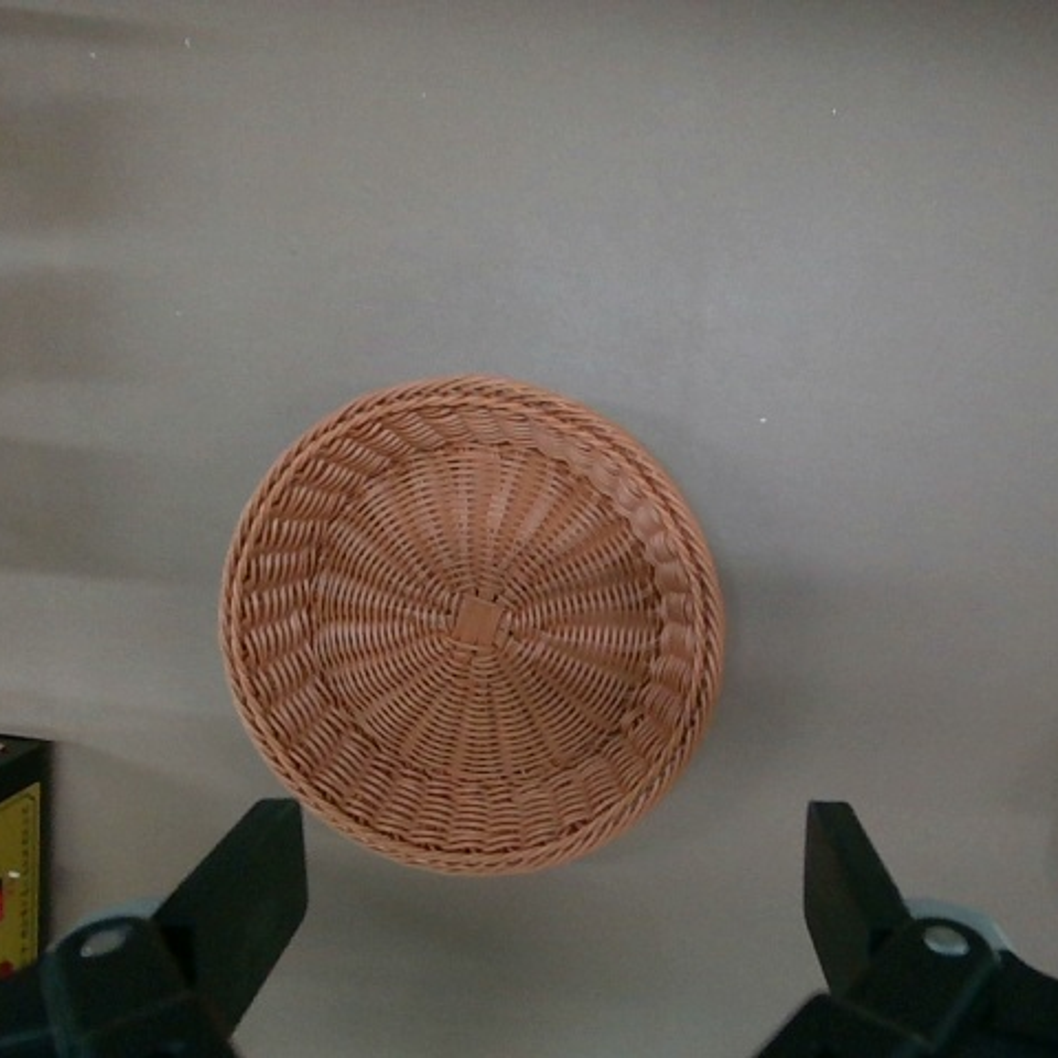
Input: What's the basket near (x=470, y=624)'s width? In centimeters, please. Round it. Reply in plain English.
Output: The span of the basket near (x=470, y=624) from edge to edge is 29 cm.
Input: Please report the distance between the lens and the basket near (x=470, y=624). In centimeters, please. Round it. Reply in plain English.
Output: Seen from the camera, the basket near (x=470, y=624) lies at a depth of 53 cm.
